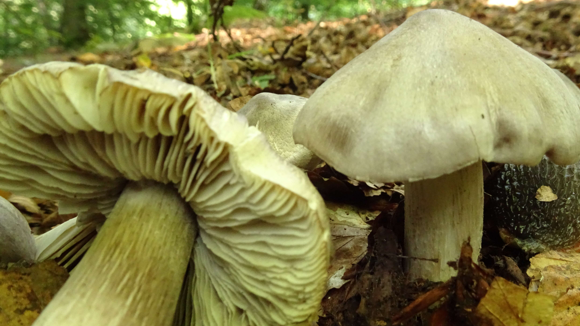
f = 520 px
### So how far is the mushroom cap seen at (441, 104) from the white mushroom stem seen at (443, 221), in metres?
0.05 meters

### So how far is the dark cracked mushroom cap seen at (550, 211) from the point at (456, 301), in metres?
0.07 meters

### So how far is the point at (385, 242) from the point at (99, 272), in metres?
0.09 meters

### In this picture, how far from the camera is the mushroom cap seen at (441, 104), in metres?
0.14 meters

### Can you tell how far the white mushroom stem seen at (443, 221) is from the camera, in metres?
0.17 meters

